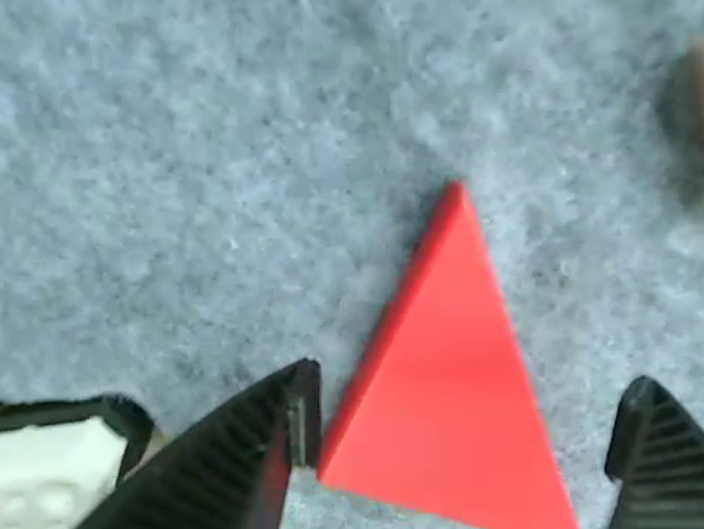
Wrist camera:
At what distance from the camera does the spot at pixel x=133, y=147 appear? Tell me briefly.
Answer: The range from the camera to the spot at pixel x=133, y=147 is 125 mm.
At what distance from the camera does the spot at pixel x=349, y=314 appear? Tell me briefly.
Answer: The range from the camera to the spot at pixel x=349, y=314 is 139 mm.
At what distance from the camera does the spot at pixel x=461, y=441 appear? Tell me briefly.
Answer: The range from the camera to the spot at pixel x=461, y=441 is 143 mm.
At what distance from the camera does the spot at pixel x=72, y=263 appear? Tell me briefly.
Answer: The range from the camera to the spot at pixel x=72, y=263 is 136 mm.
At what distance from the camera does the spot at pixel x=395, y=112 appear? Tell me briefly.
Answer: The range from the camera to the spot at pixel x=395, y=112 is 119 mm.
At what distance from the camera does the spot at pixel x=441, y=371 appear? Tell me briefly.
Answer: The range from the camera to the spot at pixel x=441, y=371 is 136 mm.
